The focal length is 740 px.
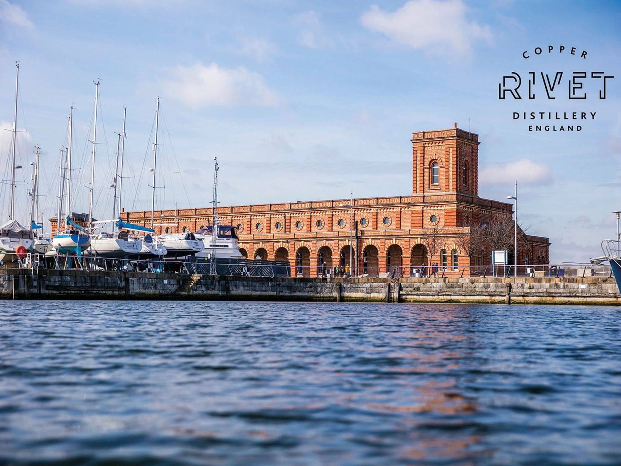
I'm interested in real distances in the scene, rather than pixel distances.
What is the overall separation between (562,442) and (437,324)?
649 inches

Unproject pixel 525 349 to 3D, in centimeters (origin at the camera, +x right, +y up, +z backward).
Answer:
(457, -248, -1566)

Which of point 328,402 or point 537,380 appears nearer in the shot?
point 328,402

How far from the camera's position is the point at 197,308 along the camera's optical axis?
33.9 metres

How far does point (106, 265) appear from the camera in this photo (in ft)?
152

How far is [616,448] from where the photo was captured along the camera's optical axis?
6.95m

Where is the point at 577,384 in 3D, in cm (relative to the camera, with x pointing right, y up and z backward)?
(393, -223, -1083)

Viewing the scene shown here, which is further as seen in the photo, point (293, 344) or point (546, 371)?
point (293, 344)

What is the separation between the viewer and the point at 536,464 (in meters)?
6.38

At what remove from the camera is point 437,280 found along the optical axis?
162 ft

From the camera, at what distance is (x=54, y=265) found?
172 feet

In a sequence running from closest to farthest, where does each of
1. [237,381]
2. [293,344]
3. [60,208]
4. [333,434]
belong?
[333,434] → [237,381] → [293,344] → [60,208]

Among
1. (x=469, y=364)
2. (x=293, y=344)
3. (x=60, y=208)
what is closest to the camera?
(x=469, y=364)

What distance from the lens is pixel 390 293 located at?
4916cm

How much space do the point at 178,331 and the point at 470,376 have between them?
10.2m

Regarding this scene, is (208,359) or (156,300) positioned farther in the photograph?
(156,300)

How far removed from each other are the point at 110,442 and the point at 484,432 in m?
3.71

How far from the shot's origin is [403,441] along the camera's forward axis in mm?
7062

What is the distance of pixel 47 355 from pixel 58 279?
26.6 meters

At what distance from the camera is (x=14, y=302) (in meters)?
34.4

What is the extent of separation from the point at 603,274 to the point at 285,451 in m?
42.4

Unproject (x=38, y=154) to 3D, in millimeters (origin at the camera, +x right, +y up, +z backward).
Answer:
(-24706, 7151, -66812)

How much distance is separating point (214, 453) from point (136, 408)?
2288 mm
